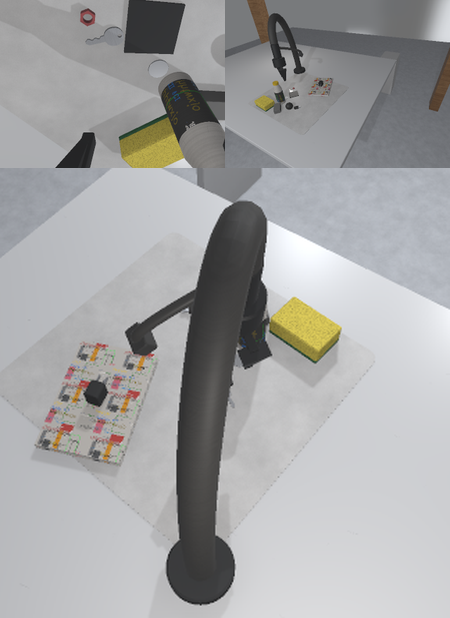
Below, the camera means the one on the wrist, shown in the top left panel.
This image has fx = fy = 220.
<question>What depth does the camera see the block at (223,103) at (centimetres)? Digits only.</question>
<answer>27.0</answer>
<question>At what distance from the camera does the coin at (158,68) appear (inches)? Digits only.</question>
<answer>10.0</answer>
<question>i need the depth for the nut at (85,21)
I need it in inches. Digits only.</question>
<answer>8.4</answer>
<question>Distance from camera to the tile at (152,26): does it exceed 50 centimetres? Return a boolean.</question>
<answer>False</answer>
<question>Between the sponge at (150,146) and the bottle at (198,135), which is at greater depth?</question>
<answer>sponge</answer>
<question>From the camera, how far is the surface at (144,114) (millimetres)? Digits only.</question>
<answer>300</answer>
